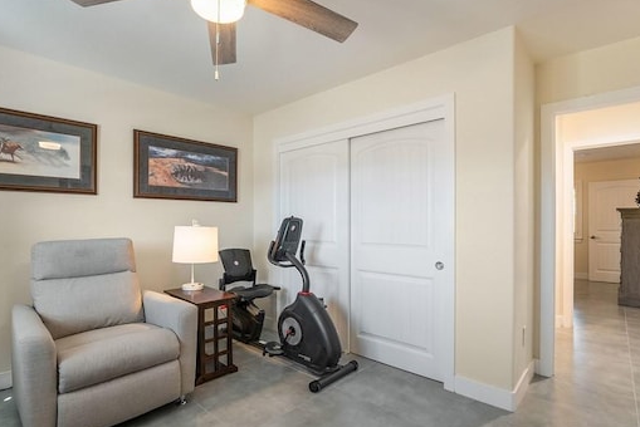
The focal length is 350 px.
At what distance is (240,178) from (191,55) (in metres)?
1.54

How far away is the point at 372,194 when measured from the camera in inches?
118

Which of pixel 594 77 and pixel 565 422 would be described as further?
pixel 594 77

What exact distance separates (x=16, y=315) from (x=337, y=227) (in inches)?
92.4

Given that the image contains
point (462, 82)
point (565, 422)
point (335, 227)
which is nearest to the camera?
point (565, 422)

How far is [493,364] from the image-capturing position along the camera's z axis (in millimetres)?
2281

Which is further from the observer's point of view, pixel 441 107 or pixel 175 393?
pixel 441 107

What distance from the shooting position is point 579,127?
3984 millimetres

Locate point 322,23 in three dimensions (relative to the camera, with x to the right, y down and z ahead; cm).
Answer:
(1, -87, 161)

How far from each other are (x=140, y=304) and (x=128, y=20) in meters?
1.89

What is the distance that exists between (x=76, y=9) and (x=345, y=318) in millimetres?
2926

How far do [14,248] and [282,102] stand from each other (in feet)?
8.37

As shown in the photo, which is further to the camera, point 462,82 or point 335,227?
point 335,227

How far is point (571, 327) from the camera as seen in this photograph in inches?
153

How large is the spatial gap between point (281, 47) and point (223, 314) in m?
2.17

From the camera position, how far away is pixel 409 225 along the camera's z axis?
2764mm

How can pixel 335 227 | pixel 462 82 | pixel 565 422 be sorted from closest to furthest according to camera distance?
pixel 565 422
pixel 462 82
pixel 335 227

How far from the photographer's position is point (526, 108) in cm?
254

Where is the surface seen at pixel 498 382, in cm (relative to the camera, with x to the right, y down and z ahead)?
(113, 108, 225)

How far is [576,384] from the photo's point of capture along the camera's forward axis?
8.33 feet

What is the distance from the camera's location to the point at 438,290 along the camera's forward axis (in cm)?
257

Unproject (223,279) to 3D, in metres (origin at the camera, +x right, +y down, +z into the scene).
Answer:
(-0.93, 0.63, 3.27)

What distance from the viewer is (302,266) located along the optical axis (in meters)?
2.81
